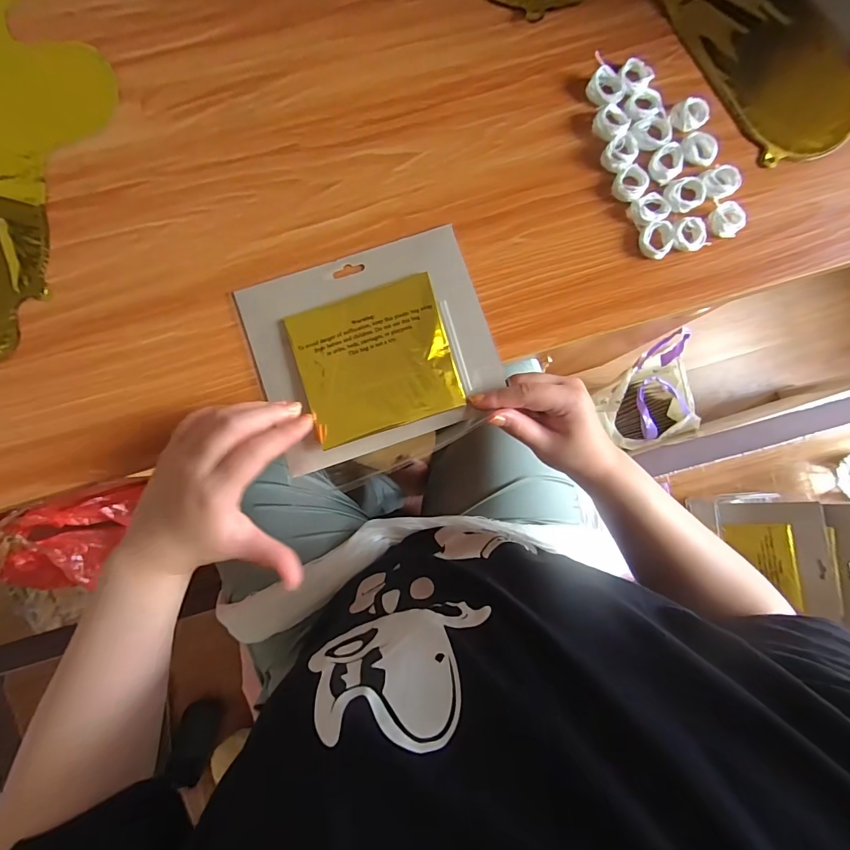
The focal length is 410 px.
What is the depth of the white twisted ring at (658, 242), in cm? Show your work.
Opposite edges: (656, 222), (656, 260)
Physical span ≈ 3.3 cm
Apparent span = 260 - 222 = 38 px
Depth = focal length · physical span / apparent span = 410 · 3.3 / 38 = 35.6 cm
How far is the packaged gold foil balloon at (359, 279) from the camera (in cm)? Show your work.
Opposite edges: (261, 386), (484, 315)
Physical span ≈ 19.5 cm
Apparent span = √((484 - 261)² + (386 - 315)²) = 234 px
Depth = focal length · physical span / apparent span = 410 · 19.5 / 234 = 34.2 cm
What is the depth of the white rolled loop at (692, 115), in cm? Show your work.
Opposite edges: (669, 115), (709, 115)
Physical span ≈ 3.7 cm
Apparent span = 709 - 669 = 40 px
Depth = focal length · physical span / apparent span = 410 · 3.7 / 40 = 37.9 cm
